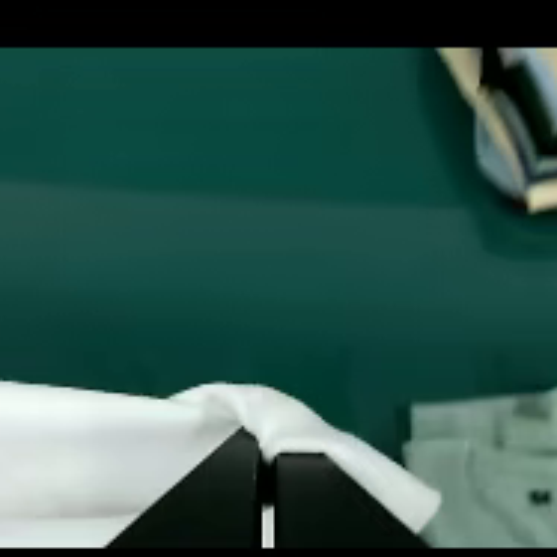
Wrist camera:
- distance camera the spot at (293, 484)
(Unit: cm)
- roughly 12.5 cm
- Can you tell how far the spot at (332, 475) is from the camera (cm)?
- roughly 12.8 cm
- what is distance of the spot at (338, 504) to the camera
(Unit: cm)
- roughly 11.5 cm
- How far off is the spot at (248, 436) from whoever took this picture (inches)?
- roughly 6.0 in
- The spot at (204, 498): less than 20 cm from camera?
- yep
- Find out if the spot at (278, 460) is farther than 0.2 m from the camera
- nope
